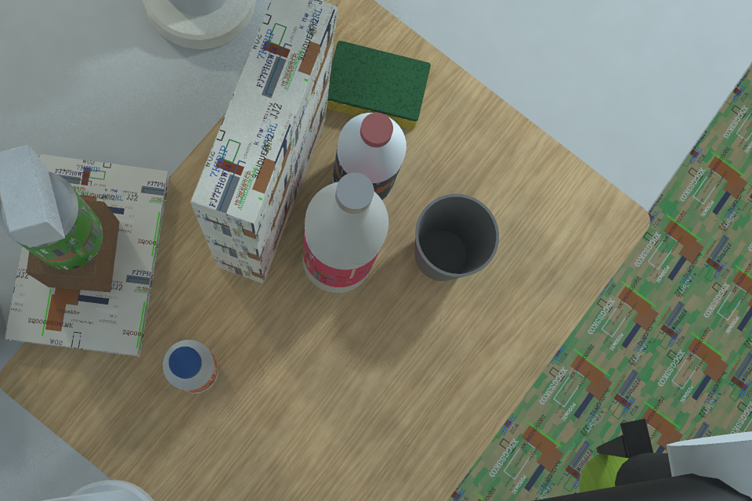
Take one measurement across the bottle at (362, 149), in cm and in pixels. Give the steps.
Physical size: about 6.5 cm
Opposite edges: (338, 141), (401, 164)
Apparent size = sqrt((401 - 338)^2 + (164 - 141)^2) = 67 px
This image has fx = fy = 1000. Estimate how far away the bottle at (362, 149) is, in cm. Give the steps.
Distance from the camera = focal length * physical size / apparent size = 1000 * 6.5 / 67 = 97.0 cm
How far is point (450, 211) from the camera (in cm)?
104.6
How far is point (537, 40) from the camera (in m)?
1.159
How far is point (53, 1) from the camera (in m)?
1.119
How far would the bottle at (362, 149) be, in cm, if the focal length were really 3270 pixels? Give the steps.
Distance from the camera = focal length * physical size / apparent size = 3270 * 6.5 / 67 = 317.2 cm
